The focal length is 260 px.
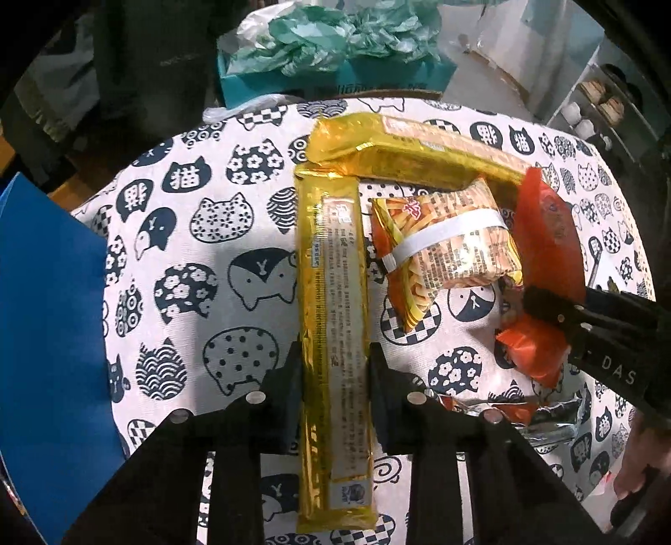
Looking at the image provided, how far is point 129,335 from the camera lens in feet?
0.392

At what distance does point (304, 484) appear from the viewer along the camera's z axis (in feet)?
0.292

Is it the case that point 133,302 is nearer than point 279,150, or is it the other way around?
point 133,302

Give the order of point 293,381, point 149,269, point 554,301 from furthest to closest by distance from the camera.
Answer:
point 149,269, point 554,301, point 293,381

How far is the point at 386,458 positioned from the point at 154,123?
1.296ft

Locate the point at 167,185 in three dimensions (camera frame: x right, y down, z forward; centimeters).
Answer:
(-11.8, -6.9, 14.5)

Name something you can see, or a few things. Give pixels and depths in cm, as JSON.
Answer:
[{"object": "long gold pack", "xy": [334, 336], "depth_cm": 11.0}]

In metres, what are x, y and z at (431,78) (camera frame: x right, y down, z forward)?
(0.144, -0.301, 0.269)

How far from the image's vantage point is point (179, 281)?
130 mm

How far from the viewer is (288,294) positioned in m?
0.141

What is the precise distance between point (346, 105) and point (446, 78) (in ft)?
0.863

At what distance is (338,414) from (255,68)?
31.3 centimetres

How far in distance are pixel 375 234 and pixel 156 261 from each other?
0.133 m

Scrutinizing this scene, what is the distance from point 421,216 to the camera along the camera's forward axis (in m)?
0.115

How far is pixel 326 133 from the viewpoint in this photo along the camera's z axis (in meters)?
0.118

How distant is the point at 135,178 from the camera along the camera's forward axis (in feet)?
0.473

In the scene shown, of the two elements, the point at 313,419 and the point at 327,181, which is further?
the point at 327,181

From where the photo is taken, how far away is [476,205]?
0.105m
